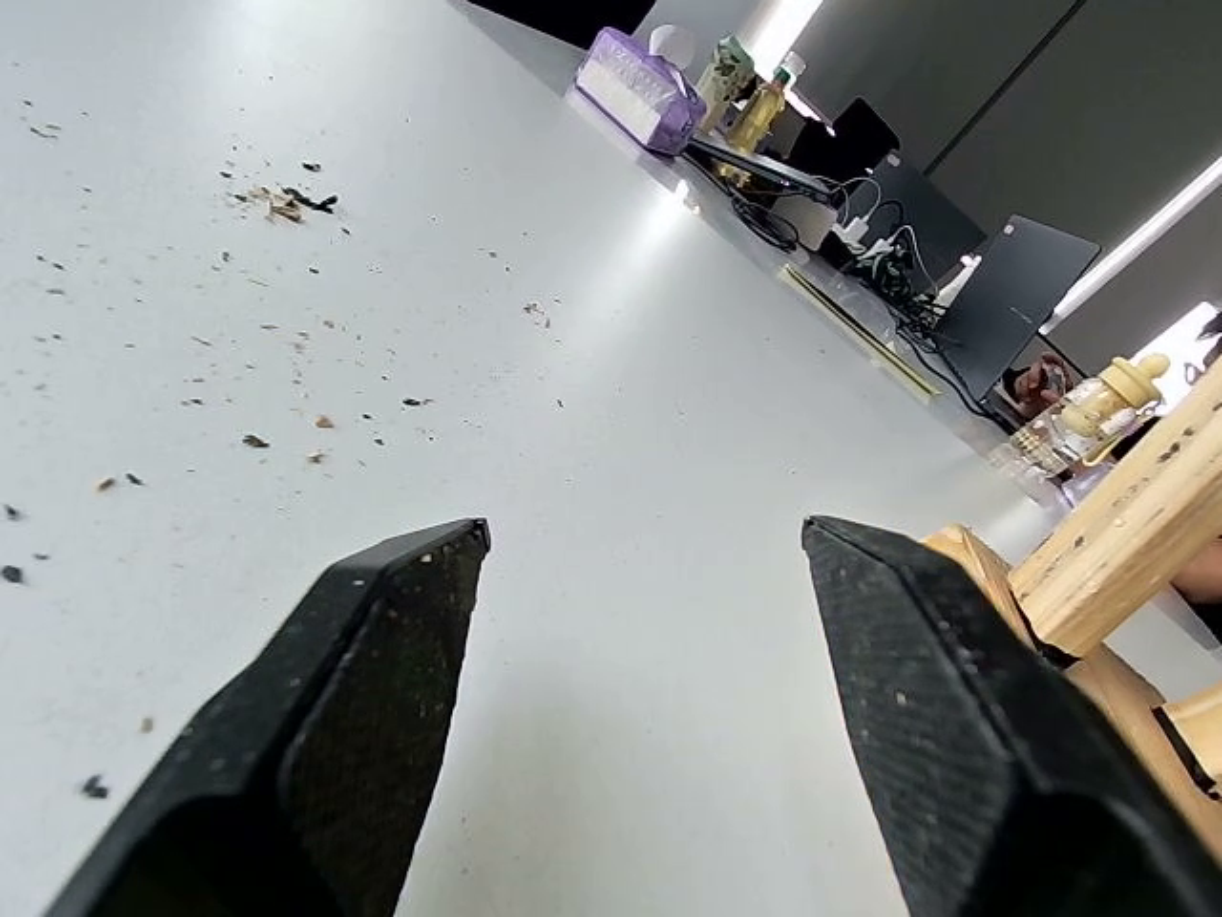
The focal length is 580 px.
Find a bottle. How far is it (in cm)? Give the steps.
Location: (1110, 402)
Edges: (1068, 394), (1110, 449)
Size in the image = sqrt((1110 - 1068)**2 + (449 - 394)**2) = 69 px
Physical size ~ 8.5 cm
Distance from the camera = focal length * physical size / size in the image = 580 * 8.5 / 69 = 71.4 cm
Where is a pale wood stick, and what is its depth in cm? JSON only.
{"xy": [1152, 514], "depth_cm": 17.5}
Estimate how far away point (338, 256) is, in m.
0.153
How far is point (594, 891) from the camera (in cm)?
8.6
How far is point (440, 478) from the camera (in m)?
0.124
